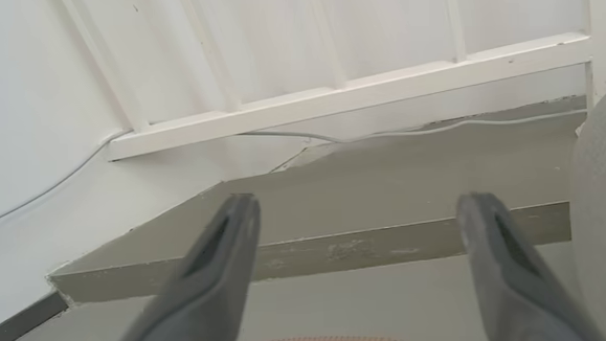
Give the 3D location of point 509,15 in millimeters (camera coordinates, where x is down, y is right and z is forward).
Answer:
(-302, 402, 962)

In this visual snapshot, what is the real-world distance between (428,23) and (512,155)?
326 mm

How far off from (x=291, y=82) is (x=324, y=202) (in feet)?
1.036

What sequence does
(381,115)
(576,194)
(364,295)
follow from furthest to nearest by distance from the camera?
(381,115)
(364,295)
(576,194)

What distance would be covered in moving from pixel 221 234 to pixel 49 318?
1086 mm

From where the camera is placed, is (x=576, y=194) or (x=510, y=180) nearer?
(x=576, y=194)

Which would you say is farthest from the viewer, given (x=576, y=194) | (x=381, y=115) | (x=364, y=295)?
(x=381, y=115)

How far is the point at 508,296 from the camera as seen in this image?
3.20 inches

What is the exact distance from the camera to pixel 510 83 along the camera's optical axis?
38.86 inches

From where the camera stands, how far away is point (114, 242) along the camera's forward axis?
105.1cm

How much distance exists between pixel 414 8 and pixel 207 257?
99.1 cm

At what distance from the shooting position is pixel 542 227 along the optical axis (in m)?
0.735

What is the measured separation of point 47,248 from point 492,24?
0.958 metres

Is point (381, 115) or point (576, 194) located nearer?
point (576, 194)

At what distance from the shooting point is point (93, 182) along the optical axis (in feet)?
3.315

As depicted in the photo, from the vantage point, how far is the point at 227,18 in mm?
1061

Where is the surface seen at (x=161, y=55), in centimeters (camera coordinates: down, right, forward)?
(-22.1, -26.8, 100.8)

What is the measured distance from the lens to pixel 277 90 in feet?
3.690

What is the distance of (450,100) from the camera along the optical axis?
1.034 m

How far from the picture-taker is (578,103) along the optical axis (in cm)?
91.9

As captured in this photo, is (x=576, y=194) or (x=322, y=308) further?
(x=322, y=308)

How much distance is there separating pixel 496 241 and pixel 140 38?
0.985 m

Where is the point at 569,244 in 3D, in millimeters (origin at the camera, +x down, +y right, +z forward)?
(110, 399, 735)
